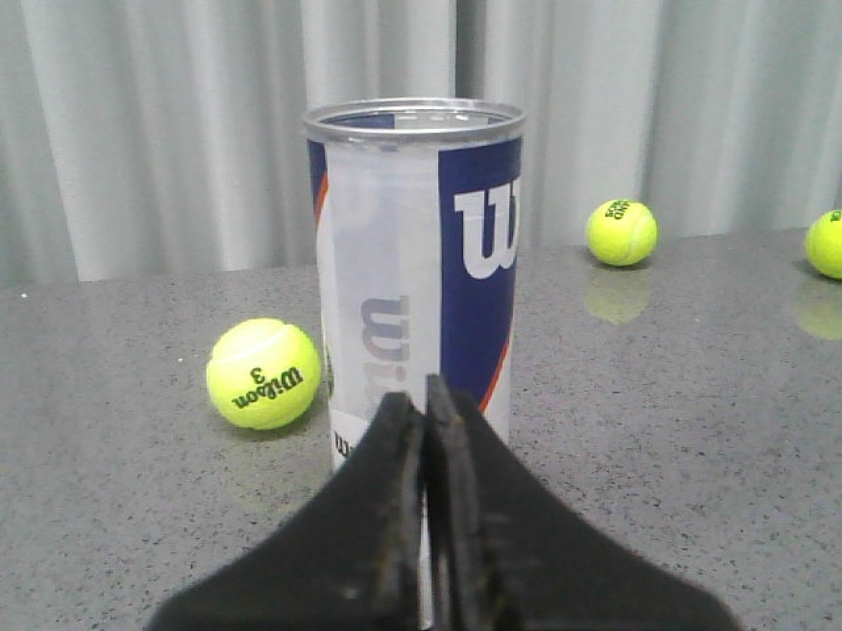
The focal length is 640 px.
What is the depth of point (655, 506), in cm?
34.1
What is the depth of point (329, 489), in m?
0.080
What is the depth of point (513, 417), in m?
0.417
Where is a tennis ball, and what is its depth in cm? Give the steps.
Position in the image: (265, 371)
Edge pixels: (263, 318), (263, 429)
Size in pixels = 429 - 318 = 111 px
Actual size ≈ 6.6 cm
Depth = focal length · actual size / size in pixels = 640 · 6.6 / 111 = 38.1 cm
